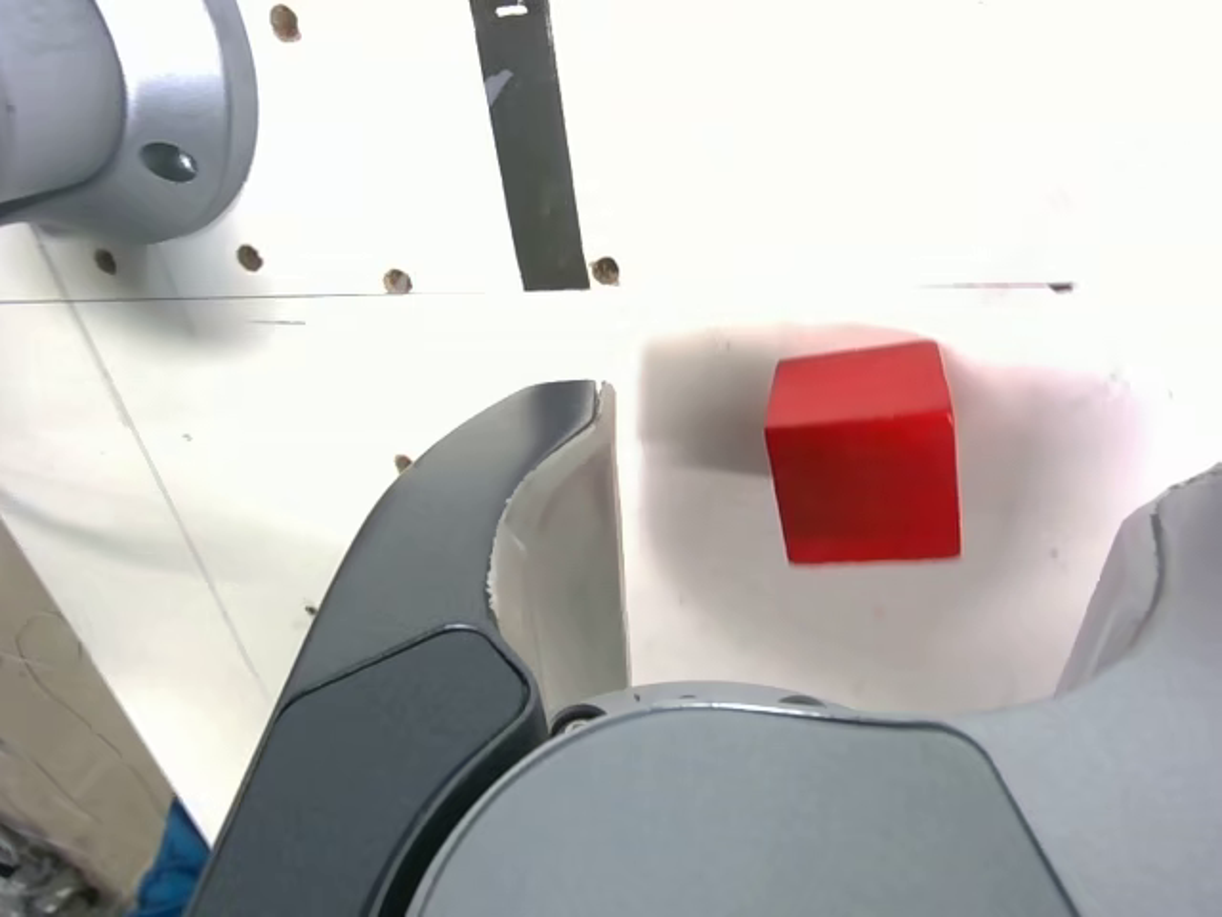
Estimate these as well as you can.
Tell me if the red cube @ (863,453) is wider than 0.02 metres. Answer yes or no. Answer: Yes
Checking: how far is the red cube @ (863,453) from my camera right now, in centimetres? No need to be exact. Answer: 17 centimetres
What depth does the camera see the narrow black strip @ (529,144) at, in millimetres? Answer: 190 millimetres
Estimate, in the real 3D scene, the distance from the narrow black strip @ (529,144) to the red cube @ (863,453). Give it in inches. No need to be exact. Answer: 4 inches
